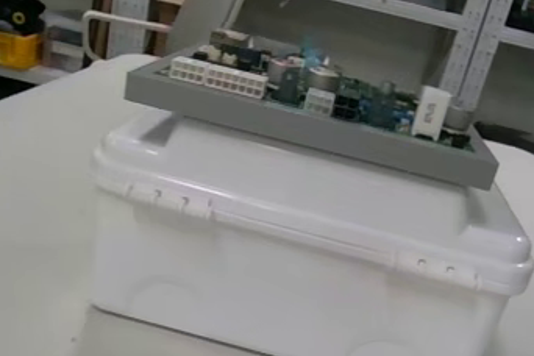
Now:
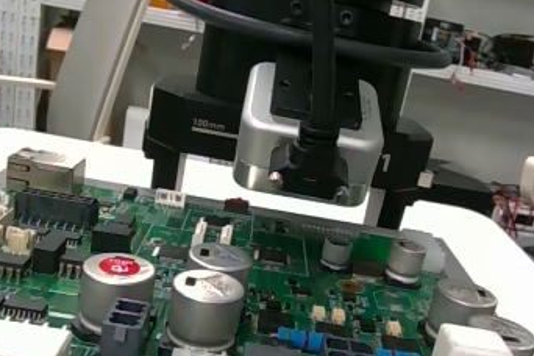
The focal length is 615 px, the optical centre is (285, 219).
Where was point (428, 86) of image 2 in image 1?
[513, 56]
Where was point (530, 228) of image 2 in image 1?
out of view
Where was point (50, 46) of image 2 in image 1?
out of view
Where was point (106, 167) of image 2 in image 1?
hidden
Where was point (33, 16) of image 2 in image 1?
out of view
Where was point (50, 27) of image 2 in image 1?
out of view
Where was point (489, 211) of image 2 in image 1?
out of view
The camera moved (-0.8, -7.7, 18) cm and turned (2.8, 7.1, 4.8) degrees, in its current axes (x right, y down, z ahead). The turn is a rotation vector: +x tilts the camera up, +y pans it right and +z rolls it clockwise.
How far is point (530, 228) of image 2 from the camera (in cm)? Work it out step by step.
Same point in image 1: out of view, so can't triangulate
Depth ≈ 280.6 cm
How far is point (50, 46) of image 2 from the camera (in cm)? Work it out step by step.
Same point in image 1: out of view, so can't triangulate
Depth ≈ 235.8 cm
